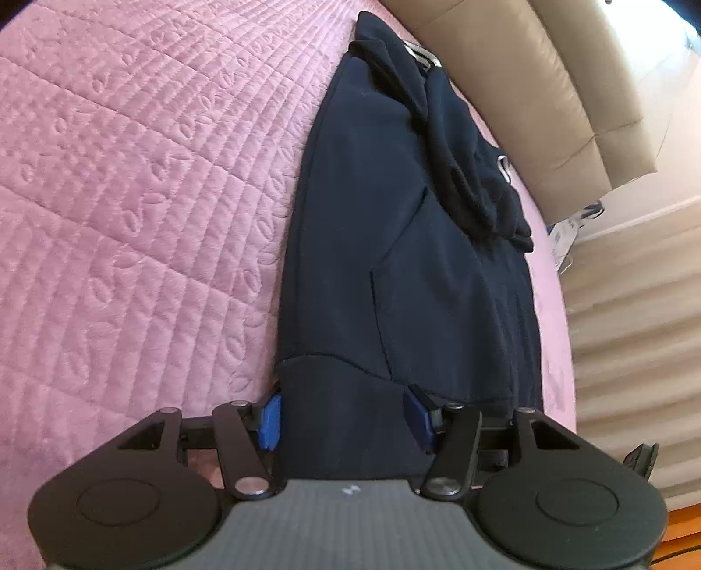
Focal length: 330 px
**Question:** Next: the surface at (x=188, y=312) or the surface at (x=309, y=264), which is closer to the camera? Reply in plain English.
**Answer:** The closer one is the surface at (x=188, y=312).

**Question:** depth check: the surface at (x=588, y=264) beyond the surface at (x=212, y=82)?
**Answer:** Yep.

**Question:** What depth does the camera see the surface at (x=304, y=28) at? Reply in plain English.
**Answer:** It's about 25.6cm away.

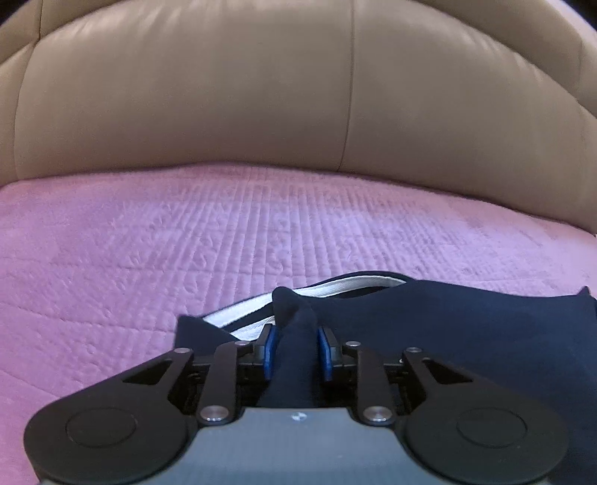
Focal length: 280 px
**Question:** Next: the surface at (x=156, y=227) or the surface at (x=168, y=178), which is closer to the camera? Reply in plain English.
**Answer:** The closer one is the surface at (x=156, y=227).

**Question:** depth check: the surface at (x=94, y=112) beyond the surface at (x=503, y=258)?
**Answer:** Yep.

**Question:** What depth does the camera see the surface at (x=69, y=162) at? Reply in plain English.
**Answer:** It's about 35.8cm away.

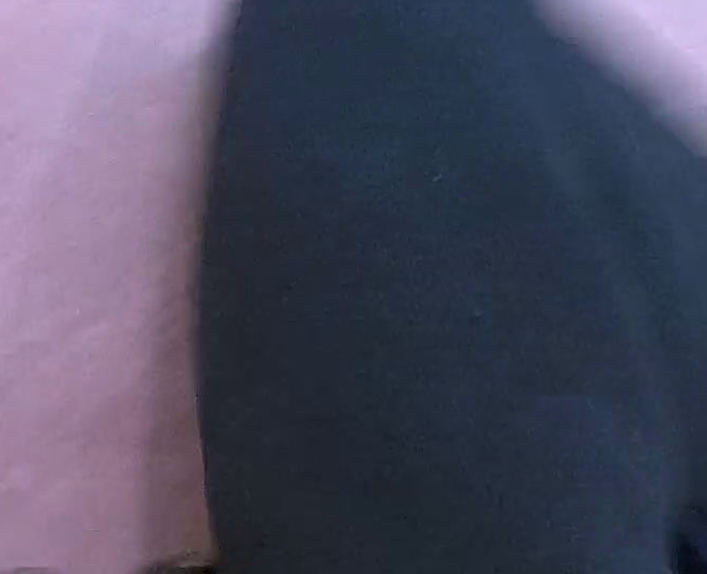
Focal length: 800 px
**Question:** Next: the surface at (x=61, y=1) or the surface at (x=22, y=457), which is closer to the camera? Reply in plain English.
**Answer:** The closer one is the surface at (x=22, y=457).

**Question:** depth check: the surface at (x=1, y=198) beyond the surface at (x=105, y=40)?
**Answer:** Nope.

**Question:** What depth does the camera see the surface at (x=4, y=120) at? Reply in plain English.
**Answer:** It's about 16.0cm away.

